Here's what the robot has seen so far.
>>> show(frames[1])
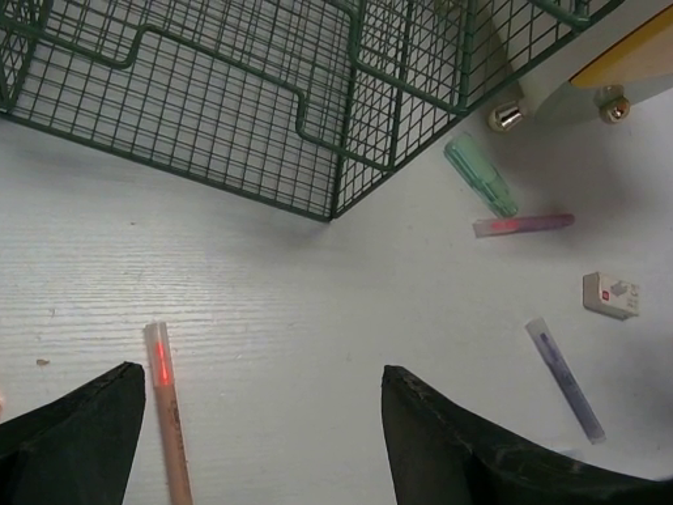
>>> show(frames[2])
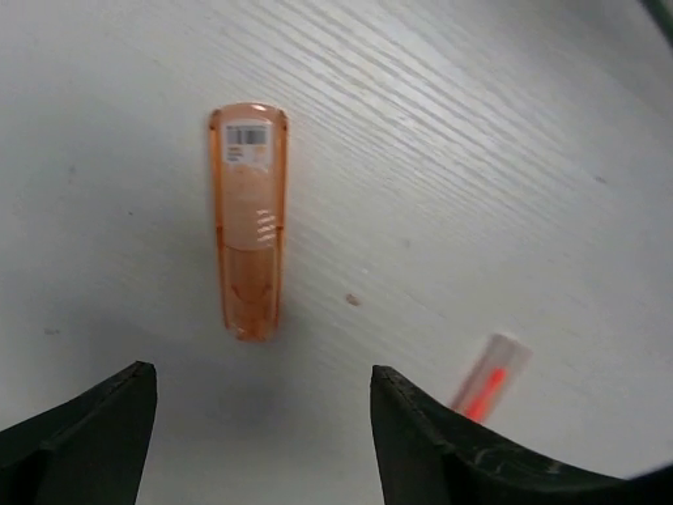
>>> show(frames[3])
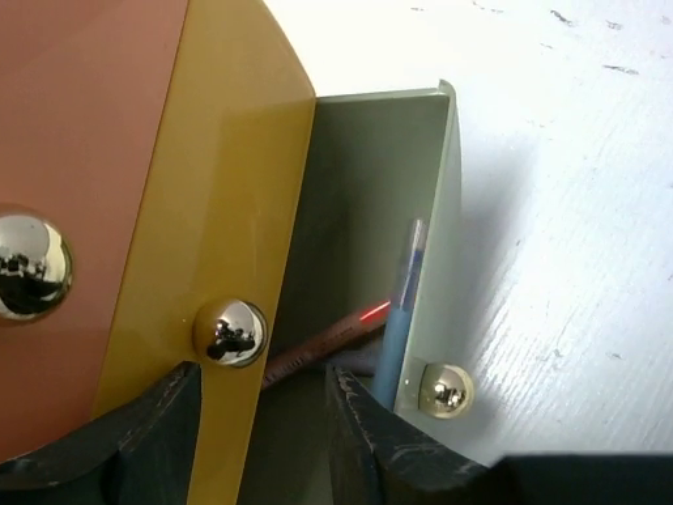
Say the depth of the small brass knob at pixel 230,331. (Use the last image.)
149 mm from the camera.
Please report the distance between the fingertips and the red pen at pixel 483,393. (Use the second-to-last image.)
I'd put it at 113 mm.
